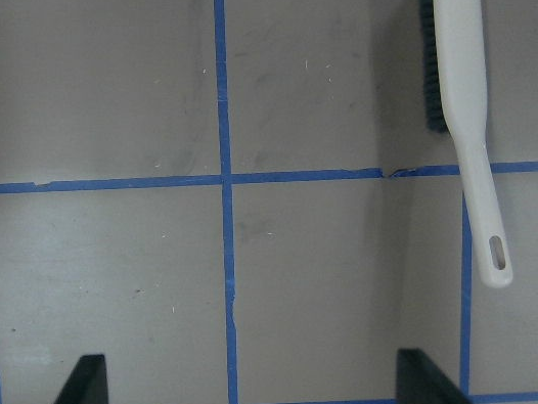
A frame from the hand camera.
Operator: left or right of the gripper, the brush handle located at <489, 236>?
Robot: right
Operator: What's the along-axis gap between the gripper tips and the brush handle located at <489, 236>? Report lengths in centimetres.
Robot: about 23.7 cm
